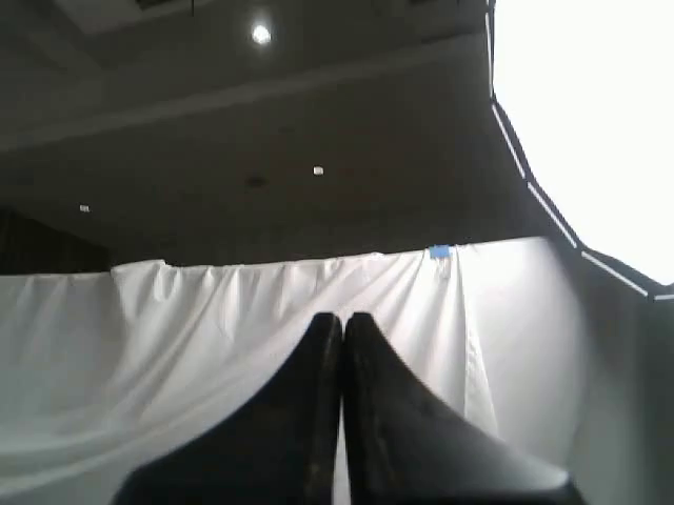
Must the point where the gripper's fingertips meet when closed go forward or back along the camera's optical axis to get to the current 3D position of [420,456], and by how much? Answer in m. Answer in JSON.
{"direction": "back", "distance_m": 0.060}

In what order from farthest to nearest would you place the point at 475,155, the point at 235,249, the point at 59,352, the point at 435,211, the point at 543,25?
the point at 235,249, the point at 435,211, the point at 475,155, the point at 59,352, the point at 543,25

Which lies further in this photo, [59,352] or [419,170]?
[419,170]

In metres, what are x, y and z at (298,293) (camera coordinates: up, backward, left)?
(-0.167, -1.406, 0.102)

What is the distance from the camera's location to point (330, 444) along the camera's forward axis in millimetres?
66

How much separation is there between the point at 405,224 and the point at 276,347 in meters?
3.291

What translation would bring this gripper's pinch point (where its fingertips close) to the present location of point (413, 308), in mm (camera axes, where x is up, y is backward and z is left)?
(-168, -1228, -199)

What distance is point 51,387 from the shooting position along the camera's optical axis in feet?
4.772

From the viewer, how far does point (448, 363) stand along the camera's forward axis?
1.272 m

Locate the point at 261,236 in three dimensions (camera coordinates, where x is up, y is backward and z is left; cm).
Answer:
(-4.6, -490.7, 70.4)

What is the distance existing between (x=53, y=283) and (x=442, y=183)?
315.4cm

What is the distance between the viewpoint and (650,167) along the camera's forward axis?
36.87 inches

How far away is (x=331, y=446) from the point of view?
0.206ft

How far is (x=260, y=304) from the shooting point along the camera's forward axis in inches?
55.61

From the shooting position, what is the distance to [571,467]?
116.2 cm

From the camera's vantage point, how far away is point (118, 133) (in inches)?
151.78

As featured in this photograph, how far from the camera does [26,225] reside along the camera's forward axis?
492.3 centimetres

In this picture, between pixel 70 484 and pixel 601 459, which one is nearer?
pixel 601 459

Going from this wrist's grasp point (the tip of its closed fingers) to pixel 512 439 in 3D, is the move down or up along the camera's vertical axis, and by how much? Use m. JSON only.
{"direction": "down", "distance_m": 0.443}

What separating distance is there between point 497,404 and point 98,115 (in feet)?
11.412

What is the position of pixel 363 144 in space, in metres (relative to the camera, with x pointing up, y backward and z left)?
(0.641, -3.827, -0.205)

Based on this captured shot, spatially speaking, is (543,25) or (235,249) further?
(235,249)

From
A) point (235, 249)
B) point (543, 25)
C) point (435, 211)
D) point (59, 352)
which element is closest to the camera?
point (543, 25)

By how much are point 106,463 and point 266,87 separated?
2.535m

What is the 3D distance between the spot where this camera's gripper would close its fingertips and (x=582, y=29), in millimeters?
1058

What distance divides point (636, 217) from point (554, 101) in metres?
0.305

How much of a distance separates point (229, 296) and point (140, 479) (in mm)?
1421
